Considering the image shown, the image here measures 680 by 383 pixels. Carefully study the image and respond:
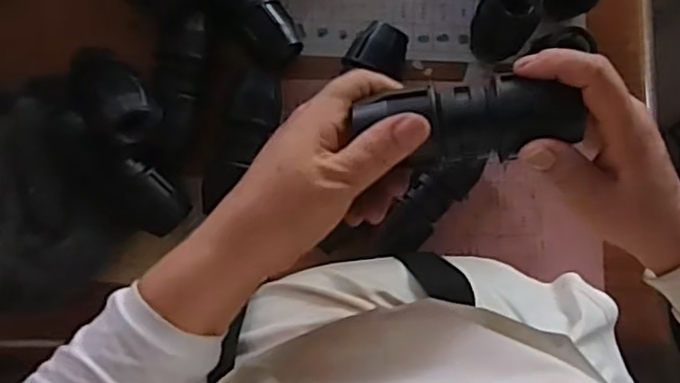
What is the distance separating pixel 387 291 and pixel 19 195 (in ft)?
1.00

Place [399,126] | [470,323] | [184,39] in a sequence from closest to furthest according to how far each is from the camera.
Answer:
1. [399,126]
2. [470,323]
3. [184,39]

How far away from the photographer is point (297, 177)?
32.5 cm

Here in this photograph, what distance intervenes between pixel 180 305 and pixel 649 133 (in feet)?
0.80

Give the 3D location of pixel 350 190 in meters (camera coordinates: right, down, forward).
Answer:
(0.006, -0.001, 0.330)

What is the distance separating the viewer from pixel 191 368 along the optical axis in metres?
0.35

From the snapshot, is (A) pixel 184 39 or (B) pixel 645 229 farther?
(A) pixel 184 39

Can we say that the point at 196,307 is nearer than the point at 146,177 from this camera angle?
Yes

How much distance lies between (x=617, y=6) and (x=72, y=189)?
488 mm

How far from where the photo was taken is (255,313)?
47.4cm

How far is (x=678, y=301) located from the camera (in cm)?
34.7

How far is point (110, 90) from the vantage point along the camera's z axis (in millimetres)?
518

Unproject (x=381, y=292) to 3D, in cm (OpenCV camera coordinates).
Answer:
(2.8, 6.3, 42.7)

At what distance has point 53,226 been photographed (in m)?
0.56

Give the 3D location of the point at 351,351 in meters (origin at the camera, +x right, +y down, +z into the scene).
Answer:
(0.007, 0.085, 0.362)

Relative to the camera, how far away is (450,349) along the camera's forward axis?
34.6cm

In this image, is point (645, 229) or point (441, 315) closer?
point (645, 229)

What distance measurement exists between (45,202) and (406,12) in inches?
13.09

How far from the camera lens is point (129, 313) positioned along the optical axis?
0.34 metres

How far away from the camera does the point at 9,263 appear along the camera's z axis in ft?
1.79

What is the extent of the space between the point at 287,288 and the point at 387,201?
139 mm

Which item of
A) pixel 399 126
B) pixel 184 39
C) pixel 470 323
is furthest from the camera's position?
pixel 184 39

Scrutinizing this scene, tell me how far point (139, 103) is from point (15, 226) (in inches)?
5.44
